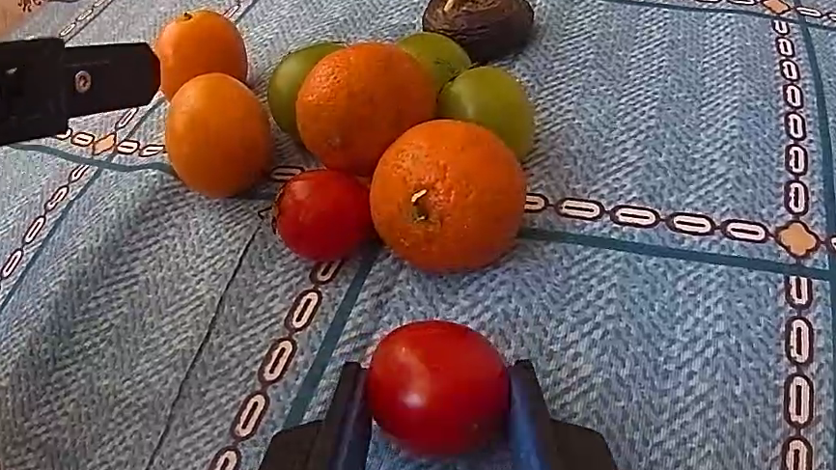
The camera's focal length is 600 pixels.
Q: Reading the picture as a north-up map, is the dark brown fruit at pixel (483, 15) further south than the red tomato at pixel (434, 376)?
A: No.
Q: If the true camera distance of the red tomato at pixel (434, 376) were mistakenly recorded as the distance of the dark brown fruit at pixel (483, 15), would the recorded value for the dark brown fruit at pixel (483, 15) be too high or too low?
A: Too low.
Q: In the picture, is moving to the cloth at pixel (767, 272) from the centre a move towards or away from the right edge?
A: Towards.
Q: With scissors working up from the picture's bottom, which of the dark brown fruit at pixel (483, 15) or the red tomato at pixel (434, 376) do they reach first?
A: The red tomato.
